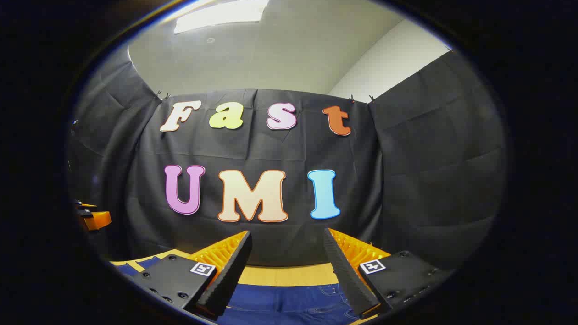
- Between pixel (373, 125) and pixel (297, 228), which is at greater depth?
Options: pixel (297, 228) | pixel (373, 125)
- pixel (373, 125)
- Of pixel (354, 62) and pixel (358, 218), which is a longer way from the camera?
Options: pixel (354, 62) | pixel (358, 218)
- pixel (354, 62)
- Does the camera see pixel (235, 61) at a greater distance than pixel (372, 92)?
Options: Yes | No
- Yes
